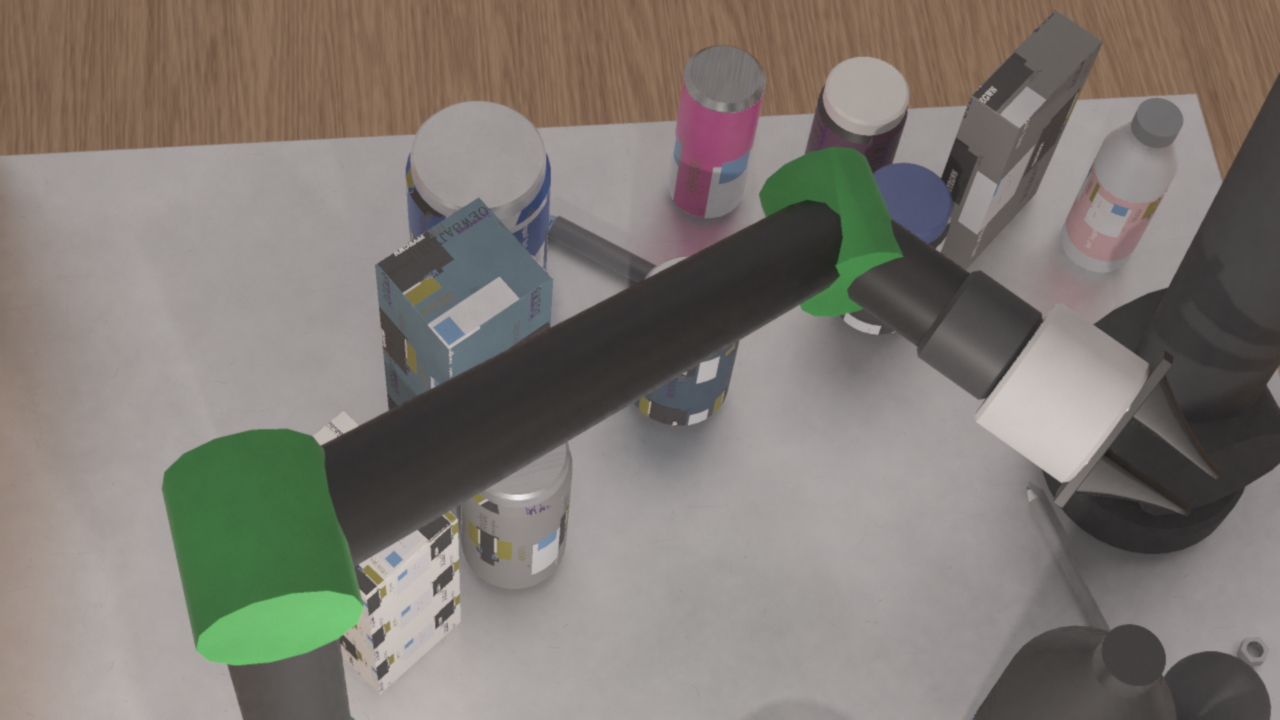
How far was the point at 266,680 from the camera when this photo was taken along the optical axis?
789 mm

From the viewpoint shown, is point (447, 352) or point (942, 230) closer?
point (447, 352)

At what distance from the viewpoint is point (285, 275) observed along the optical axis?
1337 mm

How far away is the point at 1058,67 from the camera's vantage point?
124.3 cm

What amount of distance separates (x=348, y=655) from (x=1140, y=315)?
0.519m

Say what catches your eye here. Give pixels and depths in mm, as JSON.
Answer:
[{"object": "nut", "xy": [1258, 646], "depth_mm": 1253}, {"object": "can", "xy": [715, 130], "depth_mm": 1284}]

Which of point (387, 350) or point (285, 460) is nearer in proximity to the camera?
point (285, 460)

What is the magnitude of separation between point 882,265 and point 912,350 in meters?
0.337

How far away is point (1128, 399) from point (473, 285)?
359 millimetres

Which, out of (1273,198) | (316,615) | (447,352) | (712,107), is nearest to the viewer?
(316,615)

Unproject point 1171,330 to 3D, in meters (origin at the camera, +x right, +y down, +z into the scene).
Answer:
(0.300, -0.017, 1.126)

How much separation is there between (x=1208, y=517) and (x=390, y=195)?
0.582 m

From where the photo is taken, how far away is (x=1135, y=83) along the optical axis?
8.387ft

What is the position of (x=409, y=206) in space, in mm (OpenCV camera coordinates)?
(-143, -95, 1241)

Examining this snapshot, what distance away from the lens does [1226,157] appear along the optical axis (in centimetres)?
251.1

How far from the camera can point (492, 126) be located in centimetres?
122.7

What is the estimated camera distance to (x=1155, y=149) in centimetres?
127.2

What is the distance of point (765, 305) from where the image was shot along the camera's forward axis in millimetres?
950
